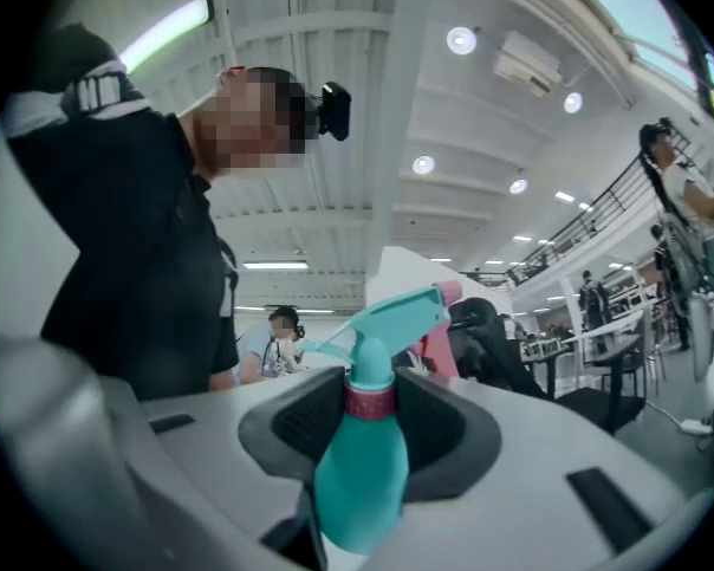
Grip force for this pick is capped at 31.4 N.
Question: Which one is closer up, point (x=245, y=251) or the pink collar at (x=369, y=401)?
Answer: pink collar at (x=369, y=401)

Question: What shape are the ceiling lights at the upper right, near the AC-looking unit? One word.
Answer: Round

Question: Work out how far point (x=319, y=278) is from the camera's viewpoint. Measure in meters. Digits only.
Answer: 4.14

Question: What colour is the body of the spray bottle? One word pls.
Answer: Teal

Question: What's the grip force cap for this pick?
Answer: 31.4 N

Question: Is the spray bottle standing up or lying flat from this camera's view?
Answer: It appears upright in this view.

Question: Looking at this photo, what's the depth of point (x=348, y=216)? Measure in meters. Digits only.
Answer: 2.14

